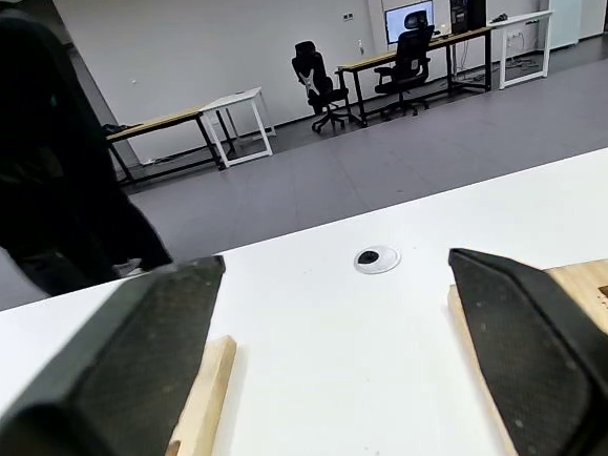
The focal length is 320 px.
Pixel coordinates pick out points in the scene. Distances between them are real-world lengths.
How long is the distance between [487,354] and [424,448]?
6.97 inches

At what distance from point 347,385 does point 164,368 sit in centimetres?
22.6

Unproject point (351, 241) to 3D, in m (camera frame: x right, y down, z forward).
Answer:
(0.067, 0.019, 0.445)

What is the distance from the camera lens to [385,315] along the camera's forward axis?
313mm

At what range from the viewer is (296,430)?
23.2 cm

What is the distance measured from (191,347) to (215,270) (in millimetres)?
23

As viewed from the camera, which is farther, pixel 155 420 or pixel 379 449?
pixel 379 449

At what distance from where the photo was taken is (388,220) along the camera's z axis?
1.549ft

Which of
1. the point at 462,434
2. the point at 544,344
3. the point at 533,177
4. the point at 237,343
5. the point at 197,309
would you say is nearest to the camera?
the point at 544,344

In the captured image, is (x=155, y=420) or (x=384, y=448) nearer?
(x=155, y=420)

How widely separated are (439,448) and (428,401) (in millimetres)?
33

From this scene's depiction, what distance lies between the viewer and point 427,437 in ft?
0.678

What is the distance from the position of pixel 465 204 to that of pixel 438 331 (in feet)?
0.818

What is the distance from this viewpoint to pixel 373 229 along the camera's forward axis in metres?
0.460

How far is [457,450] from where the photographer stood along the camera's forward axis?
0.196 meters

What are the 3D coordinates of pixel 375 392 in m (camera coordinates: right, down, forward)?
(0.057, 0.131, 0.244)

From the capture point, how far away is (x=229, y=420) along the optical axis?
9.86 inches

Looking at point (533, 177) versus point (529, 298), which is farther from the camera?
point (533, 177)

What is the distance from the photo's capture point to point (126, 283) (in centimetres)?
6.8

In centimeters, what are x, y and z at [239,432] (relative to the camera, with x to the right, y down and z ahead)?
(-5.0, 16.0, 24.0)

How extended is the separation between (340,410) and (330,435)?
0.067 ft

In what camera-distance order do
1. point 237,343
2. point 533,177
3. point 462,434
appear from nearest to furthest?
point 462,434 < point 237,343 < point 533,177

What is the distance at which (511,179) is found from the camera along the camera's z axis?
493mm
